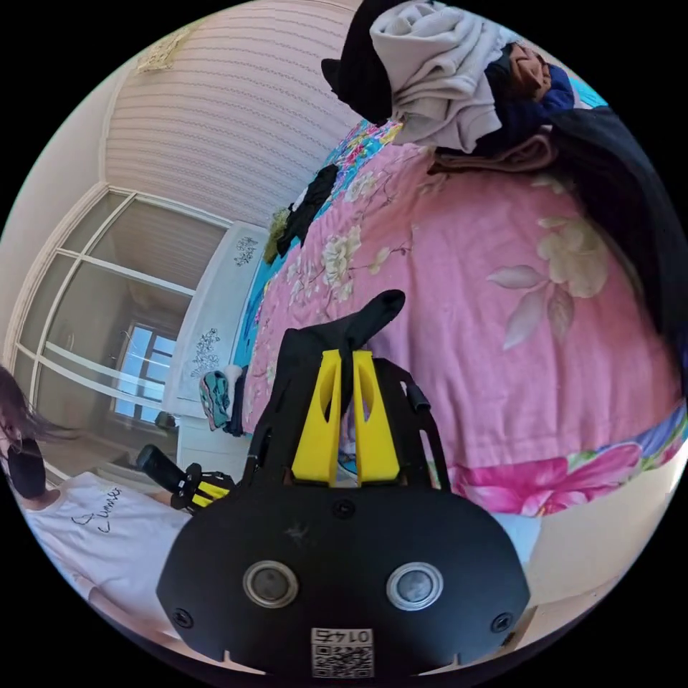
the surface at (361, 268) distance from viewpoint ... 0.363 m.
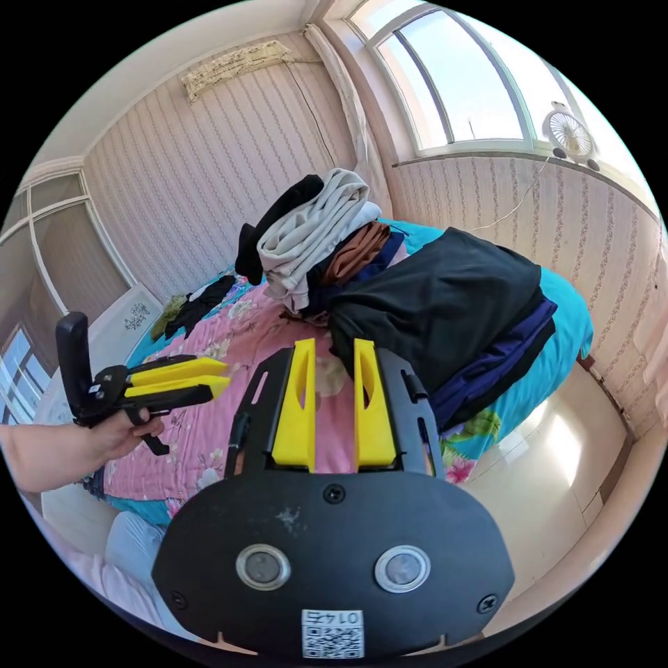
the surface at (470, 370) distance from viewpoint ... 0.206 m.
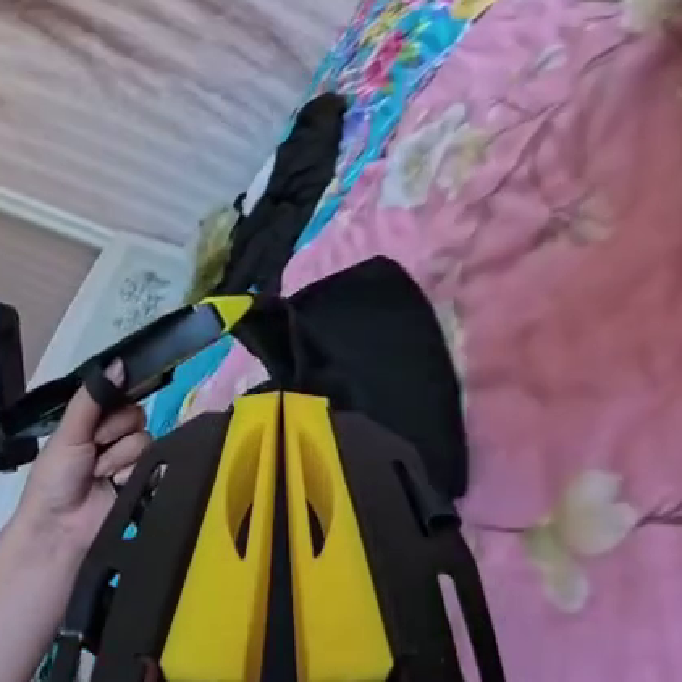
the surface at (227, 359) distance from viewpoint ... 0.833 m.
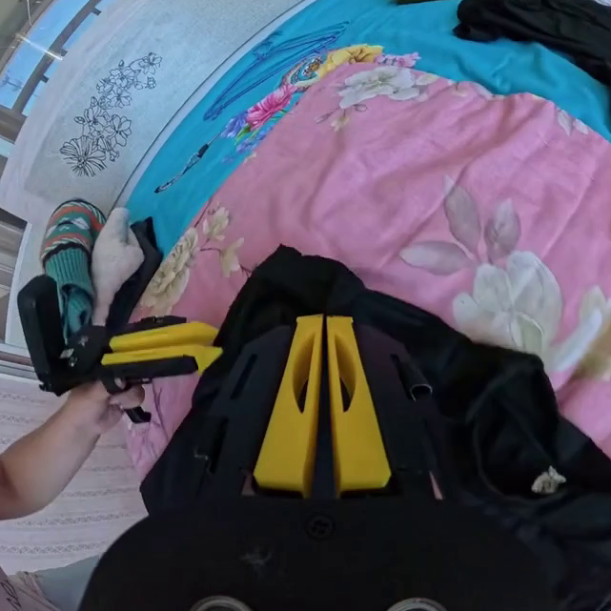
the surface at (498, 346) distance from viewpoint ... 0.145 m.
